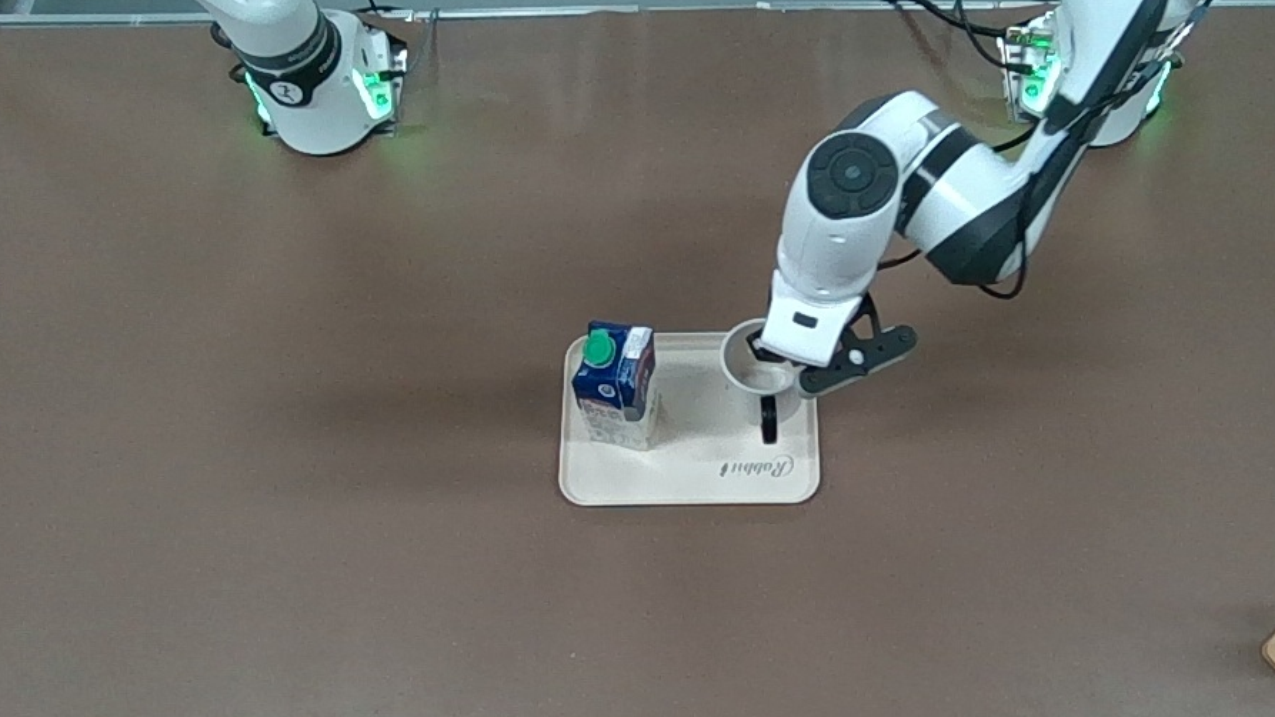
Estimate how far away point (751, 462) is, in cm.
111.7
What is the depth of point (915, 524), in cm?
108.5
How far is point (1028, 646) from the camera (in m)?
1.036
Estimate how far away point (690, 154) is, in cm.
126.0
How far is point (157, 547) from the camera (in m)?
1.098
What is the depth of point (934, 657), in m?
1.032
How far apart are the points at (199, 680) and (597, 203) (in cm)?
74.4
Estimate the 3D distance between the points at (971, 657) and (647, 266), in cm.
61.8
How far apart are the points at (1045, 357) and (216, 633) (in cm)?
102.8
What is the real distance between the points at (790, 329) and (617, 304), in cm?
42.8
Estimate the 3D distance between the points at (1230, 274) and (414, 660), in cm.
110.0
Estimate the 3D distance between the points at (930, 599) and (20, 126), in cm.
137.4
